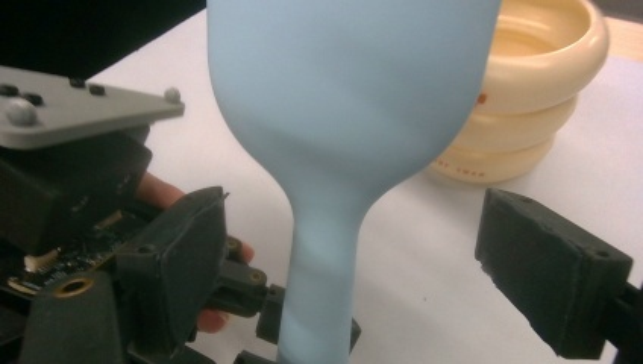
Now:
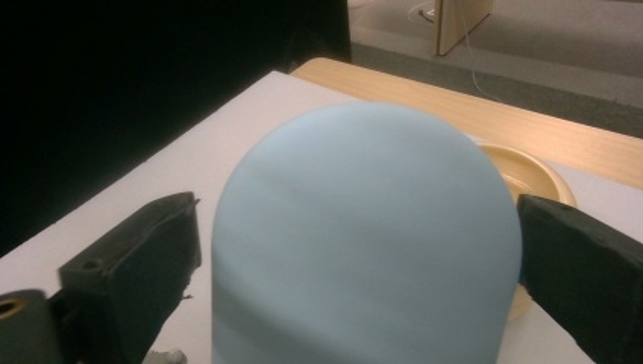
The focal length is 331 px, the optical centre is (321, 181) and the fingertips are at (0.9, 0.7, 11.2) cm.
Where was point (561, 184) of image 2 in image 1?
[599, 15]
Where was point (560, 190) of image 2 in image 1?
[594, 22]
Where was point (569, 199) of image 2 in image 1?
[598, 44]
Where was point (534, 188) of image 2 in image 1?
[554, 28]
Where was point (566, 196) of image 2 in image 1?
[598, 35]
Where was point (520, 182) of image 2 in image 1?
[538, 25]
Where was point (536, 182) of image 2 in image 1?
[561, 23]
